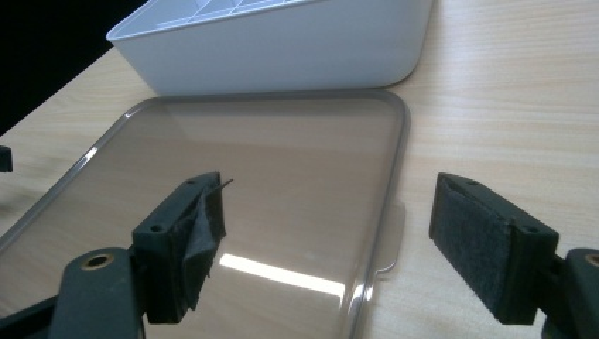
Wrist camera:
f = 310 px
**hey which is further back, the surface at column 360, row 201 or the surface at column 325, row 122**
The surface at column 325, row 122 sits farther back.

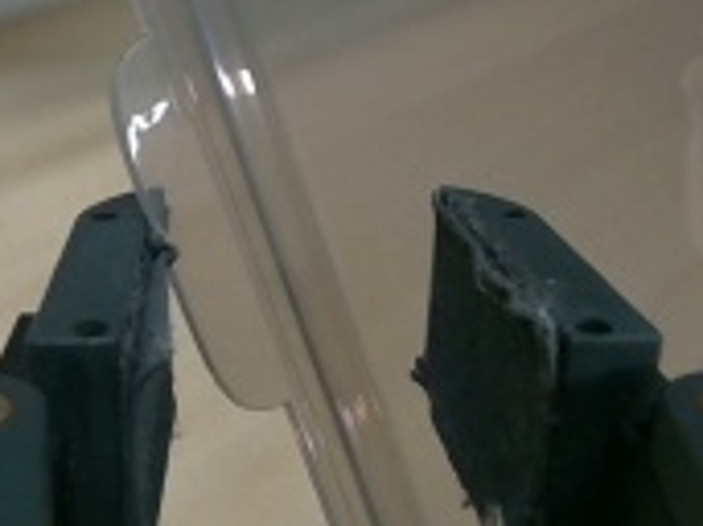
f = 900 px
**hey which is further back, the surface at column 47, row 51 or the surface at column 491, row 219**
The surface at column 47, row 51 sits farther back.

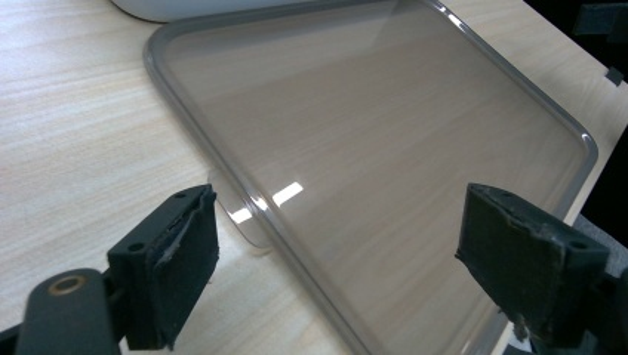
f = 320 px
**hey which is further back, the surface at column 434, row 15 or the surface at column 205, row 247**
The surface at column 434, row 15 sits farther back.

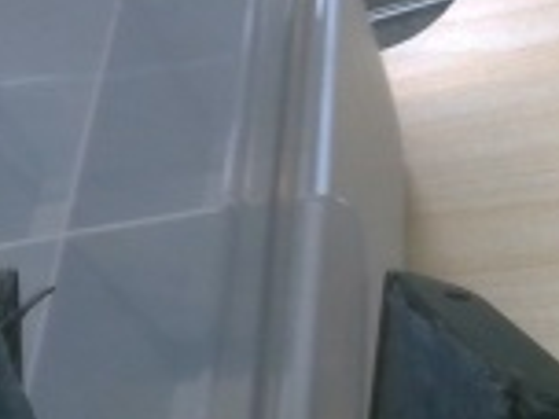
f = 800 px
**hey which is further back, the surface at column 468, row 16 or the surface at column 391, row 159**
The surface at column 468, row 16 sits farther back.

